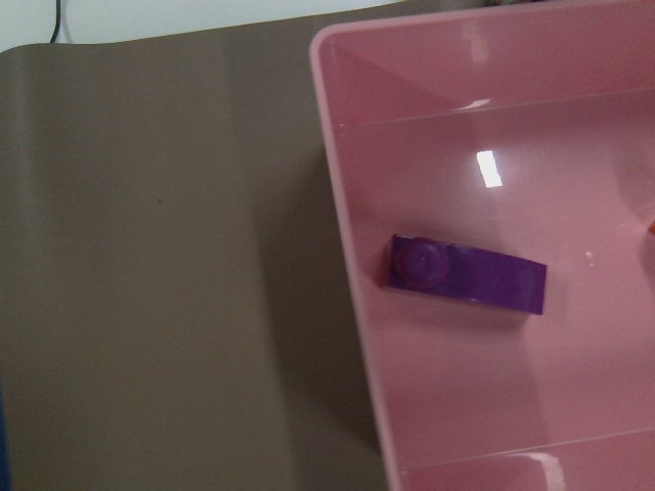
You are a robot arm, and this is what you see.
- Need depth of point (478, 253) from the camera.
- around 27.2 centimetres
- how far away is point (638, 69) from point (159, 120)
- around 31.1 centimetres
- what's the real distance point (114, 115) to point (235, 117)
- around 8.3 centimetres
